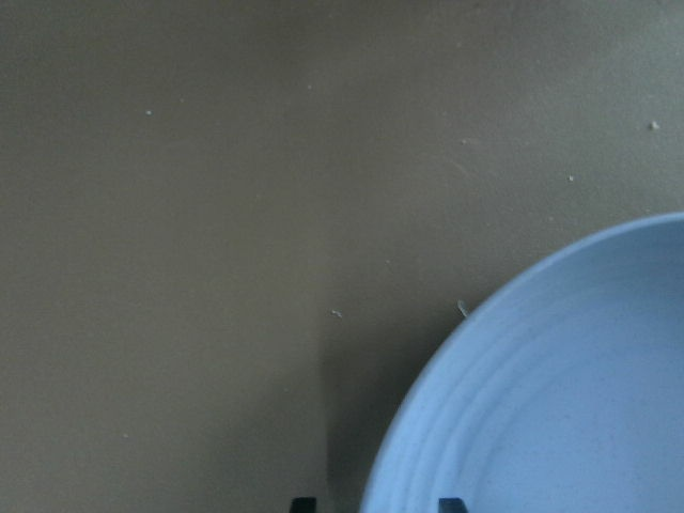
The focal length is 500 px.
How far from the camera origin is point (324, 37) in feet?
0.542

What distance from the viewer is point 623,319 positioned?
17.4cm

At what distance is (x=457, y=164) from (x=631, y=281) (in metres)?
0.071

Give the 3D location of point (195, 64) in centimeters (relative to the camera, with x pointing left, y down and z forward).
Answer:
(4.8, -6.3, 16.1)

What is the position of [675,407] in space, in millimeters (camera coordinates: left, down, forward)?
(-122, 54, 181)

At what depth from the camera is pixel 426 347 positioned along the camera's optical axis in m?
0.172

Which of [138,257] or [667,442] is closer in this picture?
[138,257]

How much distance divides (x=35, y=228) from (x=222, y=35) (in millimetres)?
85

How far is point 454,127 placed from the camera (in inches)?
6.74

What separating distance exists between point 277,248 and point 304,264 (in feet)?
0.034

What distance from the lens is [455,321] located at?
0.173 meters

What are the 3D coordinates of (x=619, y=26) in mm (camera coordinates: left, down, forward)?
(-99, -84, 177)

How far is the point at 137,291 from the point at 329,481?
90 millimetres

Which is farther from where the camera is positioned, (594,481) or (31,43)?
(594,481)

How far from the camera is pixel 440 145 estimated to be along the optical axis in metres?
0.171

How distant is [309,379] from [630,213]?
0.424ft

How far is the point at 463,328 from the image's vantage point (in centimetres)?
15.0

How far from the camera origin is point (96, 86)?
0.516 feet

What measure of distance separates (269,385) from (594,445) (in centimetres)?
11.8

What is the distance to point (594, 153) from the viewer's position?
177mm
